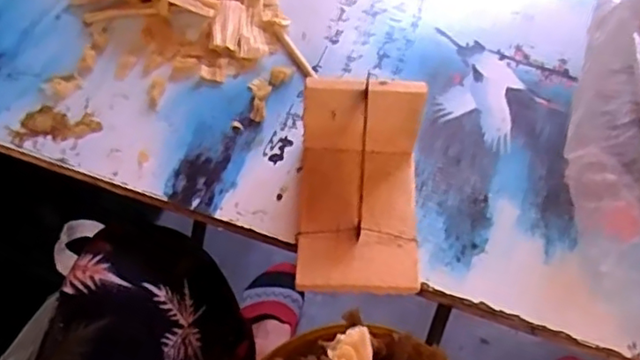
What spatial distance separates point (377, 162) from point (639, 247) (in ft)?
0.57

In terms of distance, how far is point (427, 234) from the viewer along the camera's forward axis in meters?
0.39

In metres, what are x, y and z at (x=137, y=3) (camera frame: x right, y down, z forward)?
(-0.140, -0.134, 0.467)

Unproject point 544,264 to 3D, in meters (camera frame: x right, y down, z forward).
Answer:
(0.140, 0.052, 0.381)

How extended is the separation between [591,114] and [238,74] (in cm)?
24.8

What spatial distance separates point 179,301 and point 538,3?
370 mm

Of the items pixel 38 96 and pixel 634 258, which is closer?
pixel 634 258

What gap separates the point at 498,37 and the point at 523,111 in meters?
0.07

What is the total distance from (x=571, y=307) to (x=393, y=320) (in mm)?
479

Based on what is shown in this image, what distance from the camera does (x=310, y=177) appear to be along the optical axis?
39.6 centimetres

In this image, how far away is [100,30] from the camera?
46.8cm

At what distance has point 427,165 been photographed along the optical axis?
417mm

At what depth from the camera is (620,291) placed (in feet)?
1.19

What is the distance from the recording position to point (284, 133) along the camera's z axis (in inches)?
16.78

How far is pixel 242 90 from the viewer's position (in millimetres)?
445

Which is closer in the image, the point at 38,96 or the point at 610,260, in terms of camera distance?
the point at 610,260

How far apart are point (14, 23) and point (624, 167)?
0.46 metres

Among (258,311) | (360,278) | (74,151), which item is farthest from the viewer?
(258,311)

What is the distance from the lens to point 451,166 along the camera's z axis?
41.8 centimetres

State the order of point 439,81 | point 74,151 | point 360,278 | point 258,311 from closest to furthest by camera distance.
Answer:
point 360,278, point 74,151, point 439,81, point 258,311

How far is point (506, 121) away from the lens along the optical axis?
0.44m

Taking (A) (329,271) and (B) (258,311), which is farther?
(B) (258,311)

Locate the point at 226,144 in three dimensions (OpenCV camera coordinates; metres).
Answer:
(-0.064, -0.024, 0.418)
